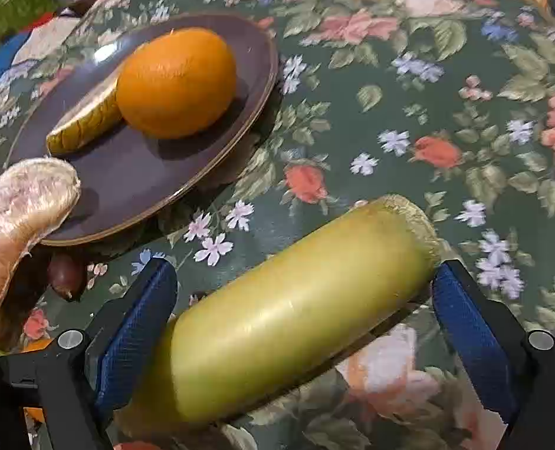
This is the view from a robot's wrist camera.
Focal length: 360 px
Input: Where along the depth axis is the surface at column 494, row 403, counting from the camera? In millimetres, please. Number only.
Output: 65
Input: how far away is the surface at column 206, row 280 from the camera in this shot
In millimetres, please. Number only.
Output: 139
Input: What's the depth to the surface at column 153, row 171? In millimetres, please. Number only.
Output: 178
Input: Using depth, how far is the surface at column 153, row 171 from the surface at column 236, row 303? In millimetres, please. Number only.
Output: 102
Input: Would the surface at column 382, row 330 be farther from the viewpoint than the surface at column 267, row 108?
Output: No.
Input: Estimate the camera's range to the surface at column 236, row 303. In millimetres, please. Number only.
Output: 105
